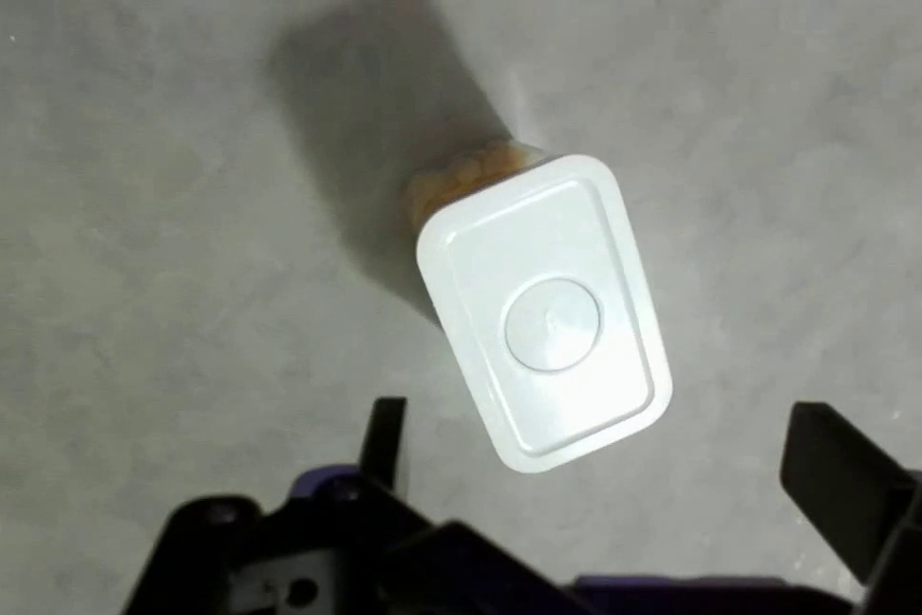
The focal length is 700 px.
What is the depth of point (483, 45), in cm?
45.7
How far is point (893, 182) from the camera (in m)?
0.55
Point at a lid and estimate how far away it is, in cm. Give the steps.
Location: (529, 259)
Edges: (455, 354), (643, 275)
Span in pixels = √((643 − 455)² + (354 − 275)²) = 204 px
Physical span ≈ 10.6 cm
Depth = focal length × physical span ÷ span in pixels = 700 × 10.6 ÷ 204 = 36.4 cm
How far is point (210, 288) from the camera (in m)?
0.49
